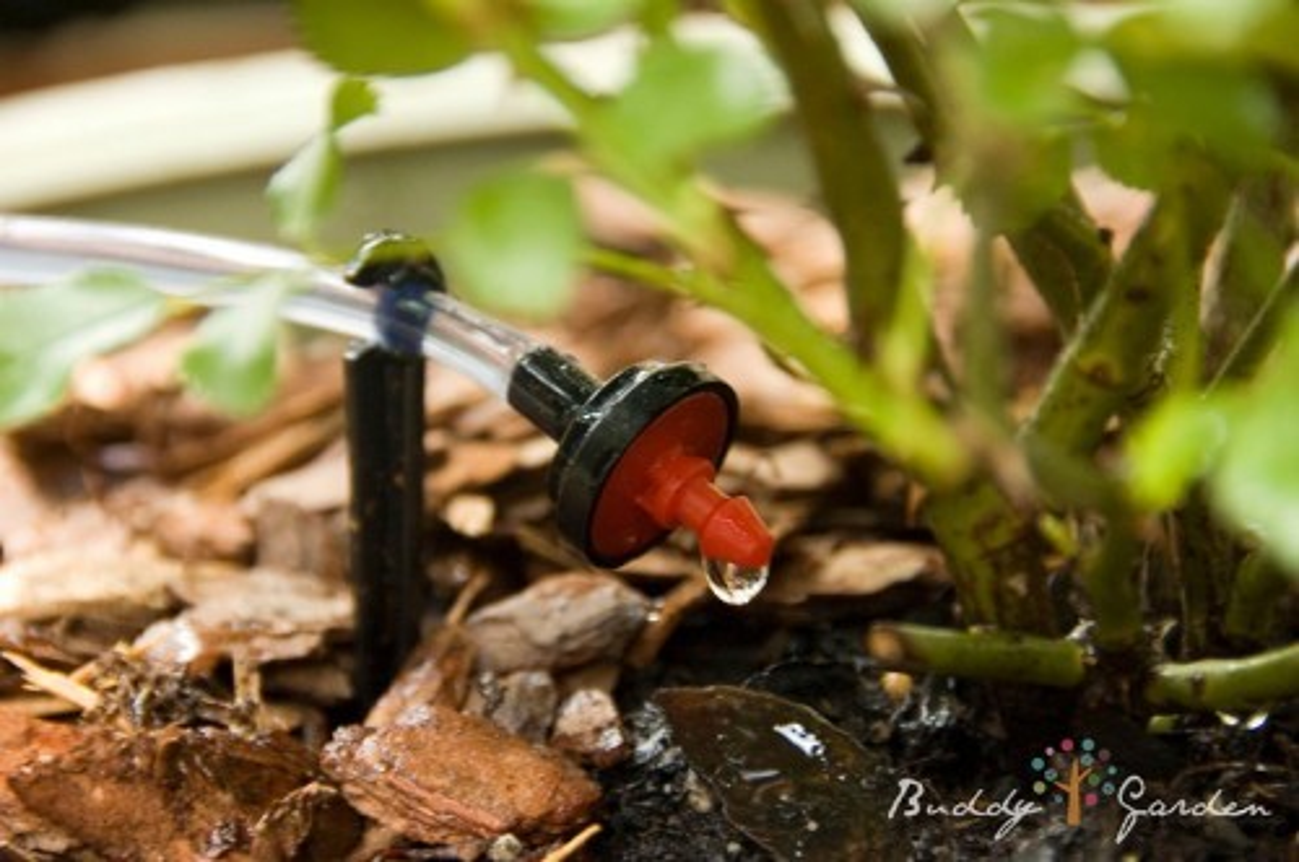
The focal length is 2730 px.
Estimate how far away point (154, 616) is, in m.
0.356
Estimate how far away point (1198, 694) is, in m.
0.304
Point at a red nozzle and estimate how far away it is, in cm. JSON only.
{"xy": [707, 512], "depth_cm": 29.3}
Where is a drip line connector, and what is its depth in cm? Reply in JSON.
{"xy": [640, 458], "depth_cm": 29.5}
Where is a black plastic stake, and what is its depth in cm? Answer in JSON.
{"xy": [388, 458], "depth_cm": 33.0}
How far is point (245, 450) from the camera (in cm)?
42.6
